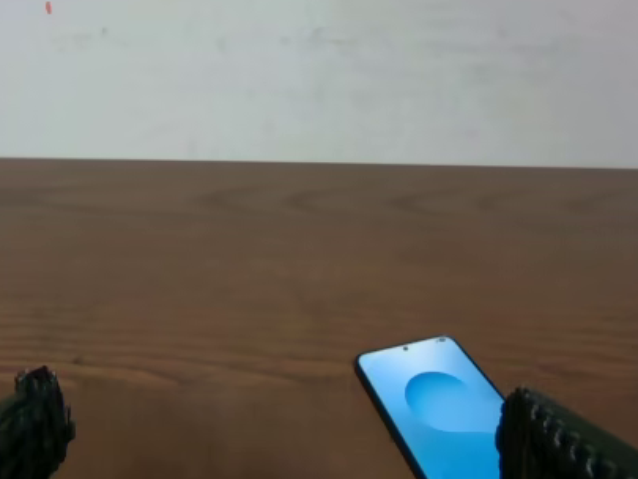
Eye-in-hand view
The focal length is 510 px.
Operator: Compute the depth of the spot at (147, 448) in camera coordinates.
Robot: Around 27.5 cm.
Operator: Of the spot at (561, 300) and the spot at (208, 174), which lies nearer to the camera?
Robot: It looks like the spot at (561, 300) is nearer.
Operator: camera to the spot at (561, 186) distance pls
Robot: Depth: 62.4 cm.
Operator: Tell me if the spot at (311, 478) is beyond 60 cm from the camera. Return a boolean.
Robot: False
Operator: The spot at (106, 122) — depth?
Robot: The depth is 57.8 cm.
Operator: How much distance separates the camera from the spot at (462, 260)?
Robot: Roughly 46.5 cm from the viewpoint.
Operator: Straight-line distance, the spot at (561, 300) to the spot at (106, 122)?
Robot: Close to 50.4 cm.
